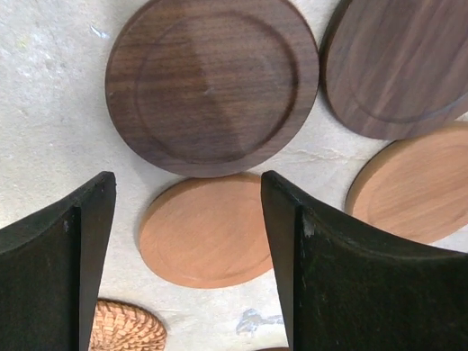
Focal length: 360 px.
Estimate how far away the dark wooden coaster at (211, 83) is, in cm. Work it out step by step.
Physical span ≈ 8.7 cm
Edge pixels: (106, 78), (317, 78)
Apparent span = 317 - 106 = 211 px
Depth = focal length * physical span / apparent span = 360 * 8.7 / 211 = 14.8 cm
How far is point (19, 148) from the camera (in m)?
0.160
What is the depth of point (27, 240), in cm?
7.7
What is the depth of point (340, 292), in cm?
7.2
